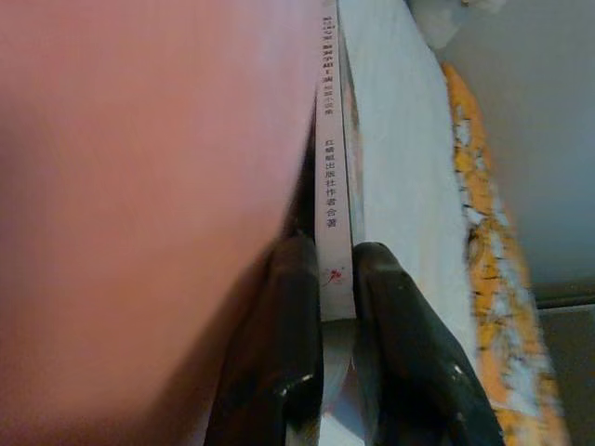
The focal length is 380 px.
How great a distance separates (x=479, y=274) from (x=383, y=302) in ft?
2.432

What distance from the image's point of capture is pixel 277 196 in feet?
0.339

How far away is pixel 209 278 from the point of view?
0.076m

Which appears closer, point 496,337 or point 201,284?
point 201,284

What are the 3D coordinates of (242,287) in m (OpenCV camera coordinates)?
(-0.013, 0.014, 0.082)

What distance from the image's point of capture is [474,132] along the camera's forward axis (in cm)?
110.9

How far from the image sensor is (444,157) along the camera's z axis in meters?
0.775

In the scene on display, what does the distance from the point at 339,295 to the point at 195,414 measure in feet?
0.119

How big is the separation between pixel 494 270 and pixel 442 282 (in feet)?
1.203

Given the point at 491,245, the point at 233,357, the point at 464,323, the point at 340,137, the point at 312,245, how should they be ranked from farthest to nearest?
the point at 491,245 → the point at 464,323 → the point at 340,137 → the point at 312,245 → the point at 233,357

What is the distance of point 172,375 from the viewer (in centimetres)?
6.7

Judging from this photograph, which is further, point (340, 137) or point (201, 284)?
point (340, 137)

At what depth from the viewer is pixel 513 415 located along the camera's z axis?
23.54 inches

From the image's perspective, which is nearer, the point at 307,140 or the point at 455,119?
the point at 307,140

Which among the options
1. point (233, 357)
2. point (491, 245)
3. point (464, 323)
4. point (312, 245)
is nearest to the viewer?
point (233, 357)

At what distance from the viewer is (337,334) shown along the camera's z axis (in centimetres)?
8.1

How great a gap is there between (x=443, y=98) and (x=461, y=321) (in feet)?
1.847

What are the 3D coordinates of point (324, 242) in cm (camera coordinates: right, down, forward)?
(0.6, 0.5, 9.1)

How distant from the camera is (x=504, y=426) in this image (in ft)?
1.920

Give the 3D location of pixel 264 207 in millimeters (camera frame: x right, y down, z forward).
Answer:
(-9, -4, 97)

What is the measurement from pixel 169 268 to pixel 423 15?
1045 mm

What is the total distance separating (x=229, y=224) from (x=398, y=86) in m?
0.635

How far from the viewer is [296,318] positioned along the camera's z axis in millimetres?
65
